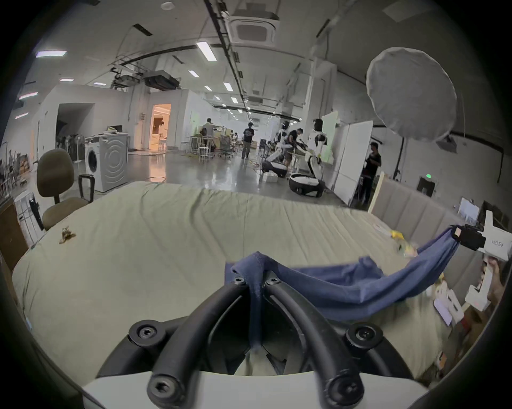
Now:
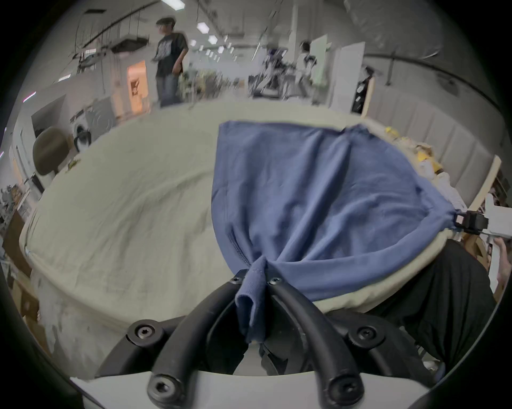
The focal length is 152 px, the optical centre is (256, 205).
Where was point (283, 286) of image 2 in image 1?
on the gripper
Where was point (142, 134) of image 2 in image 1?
[136, 250]
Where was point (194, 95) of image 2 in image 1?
[208, 152]
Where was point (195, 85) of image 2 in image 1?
[211, 142]
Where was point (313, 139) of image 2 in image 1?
hidden
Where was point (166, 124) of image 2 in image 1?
[163, 243]
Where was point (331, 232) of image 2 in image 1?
out of view
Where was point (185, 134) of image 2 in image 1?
[181, 292]
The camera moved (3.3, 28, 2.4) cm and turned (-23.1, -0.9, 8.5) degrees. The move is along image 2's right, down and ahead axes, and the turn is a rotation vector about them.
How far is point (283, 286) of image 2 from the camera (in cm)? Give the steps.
Same point in image 1: it moves with the camera, so can't triangulate
Estimated depth ≈ 7.9 cm
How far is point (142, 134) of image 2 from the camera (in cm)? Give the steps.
Same point in image 1: (136, 250)
Lens distortion: too large to triangulate
Estimated depth ≈ 38.5 cm
